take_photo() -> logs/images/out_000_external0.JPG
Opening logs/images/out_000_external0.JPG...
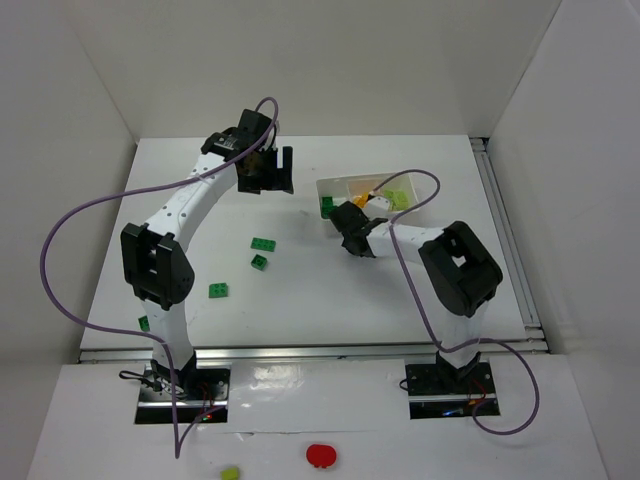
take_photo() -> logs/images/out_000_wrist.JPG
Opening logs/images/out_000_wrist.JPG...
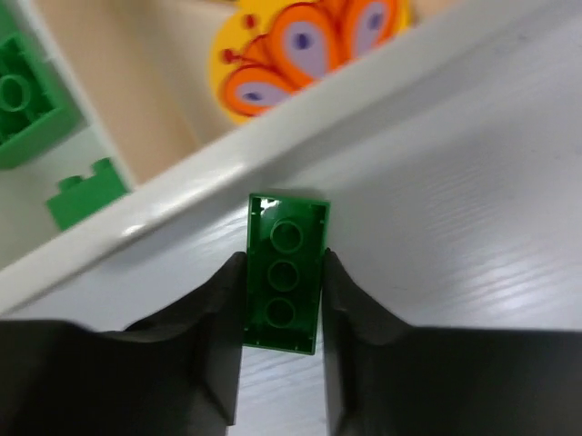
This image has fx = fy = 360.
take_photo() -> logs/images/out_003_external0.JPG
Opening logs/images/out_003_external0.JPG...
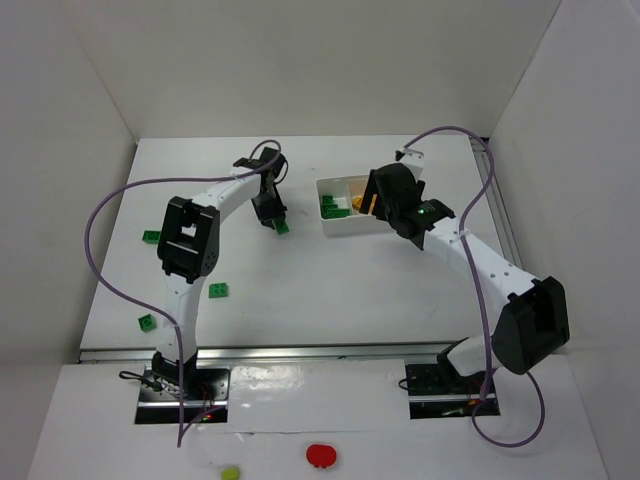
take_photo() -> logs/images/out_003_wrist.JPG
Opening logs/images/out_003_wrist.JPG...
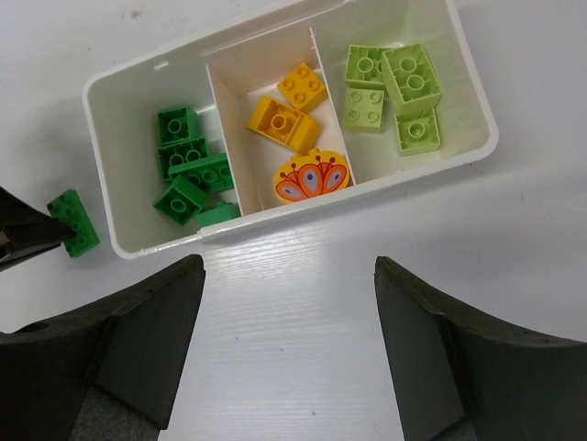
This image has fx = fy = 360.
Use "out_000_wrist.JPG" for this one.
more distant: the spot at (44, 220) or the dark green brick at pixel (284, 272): the spot at (44, 220)
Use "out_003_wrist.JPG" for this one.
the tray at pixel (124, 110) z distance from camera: 30.1 centimeters
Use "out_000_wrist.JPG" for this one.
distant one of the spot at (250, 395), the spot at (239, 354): the spot at (250, 395)
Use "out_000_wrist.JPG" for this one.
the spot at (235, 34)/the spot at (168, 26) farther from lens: the spot at (168, 26)
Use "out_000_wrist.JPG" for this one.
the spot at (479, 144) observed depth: 13.8 centimeters
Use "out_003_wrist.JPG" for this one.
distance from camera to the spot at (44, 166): 38.2 centimeters
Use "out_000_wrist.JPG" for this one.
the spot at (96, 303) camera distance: 16.6 centimeters
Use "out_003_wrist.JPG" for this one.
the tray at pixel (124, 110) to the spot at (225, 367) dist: 24.4 centimeters
